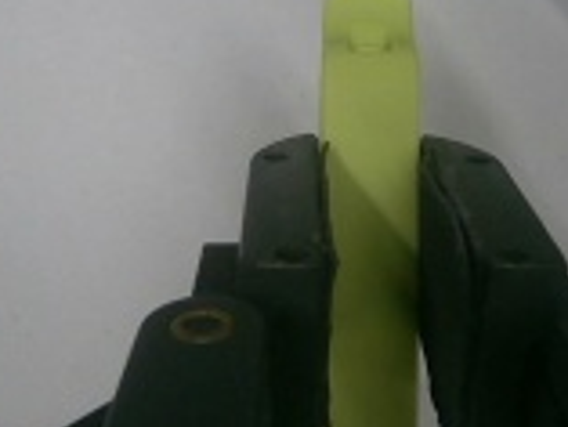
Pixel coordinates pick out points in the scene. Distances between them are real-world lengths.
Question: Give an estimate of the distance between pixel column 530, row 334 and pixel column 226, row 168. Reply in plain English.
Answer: Estimated: 7.9 cm.

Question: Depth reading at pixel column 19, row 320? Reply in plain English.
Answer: Looks like 14.2 cm.

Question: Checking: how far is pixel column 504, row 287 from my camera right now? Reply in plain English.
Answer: 7.4 cm, roughly.

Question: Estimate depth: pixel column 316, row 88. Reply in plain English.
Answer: The camera is 14.4 cm from pixel column 316, row 88.

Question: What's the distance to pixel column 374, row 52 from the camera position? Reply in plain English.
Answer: About 10.2 cm.

